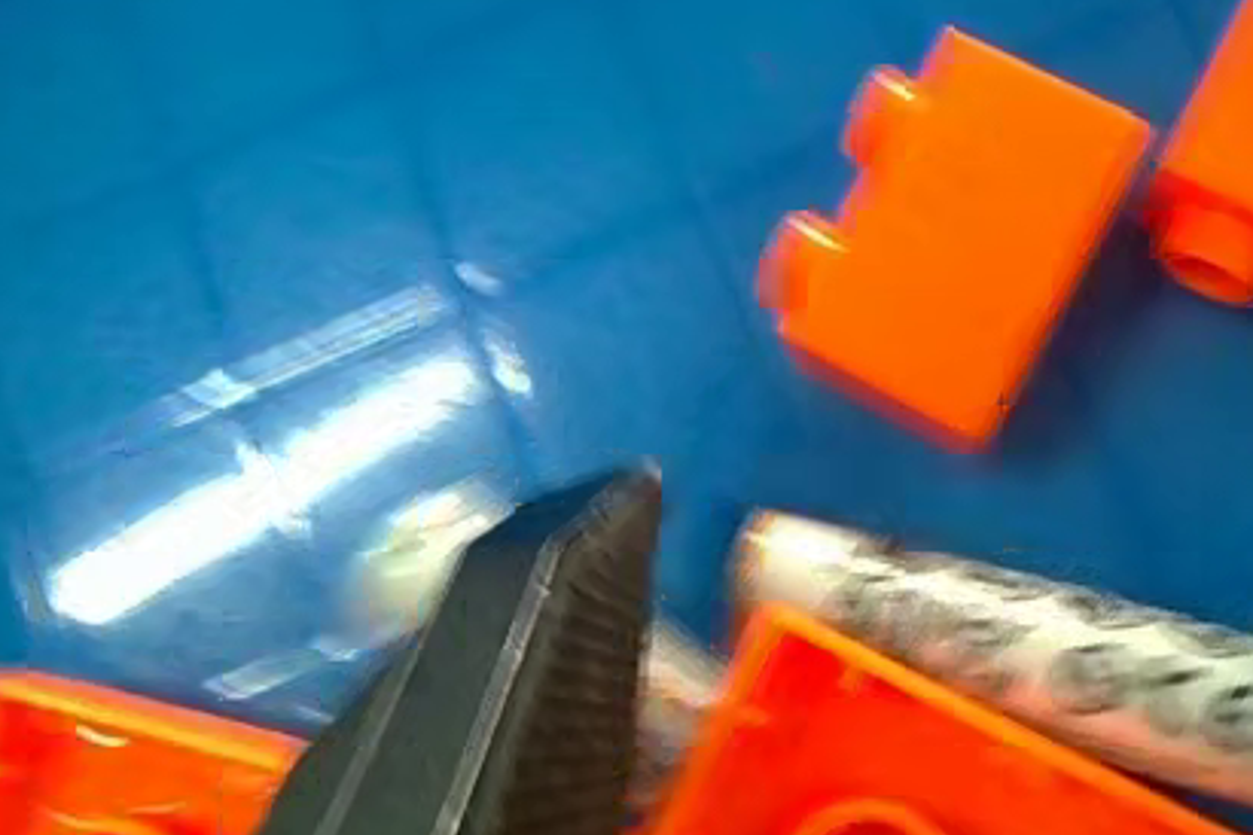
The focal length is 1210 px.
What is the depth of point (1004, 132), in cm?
11.3
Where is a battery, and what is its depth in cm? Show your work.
Pixel: (1190, 702)
Opposite edges: (1009, 712), (1045, 580)
Apparent size = sqrt((1045 - 1009)^2 + (712 - 580)^2) = 137 px
Actual size: about 1.3 cm
Distance = focal length * actual size / apparent size = 1210 * 1.3 / 137 = 11.5 cm
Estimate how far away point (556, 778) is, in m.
0.07
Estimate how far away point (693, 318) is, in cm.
13.1
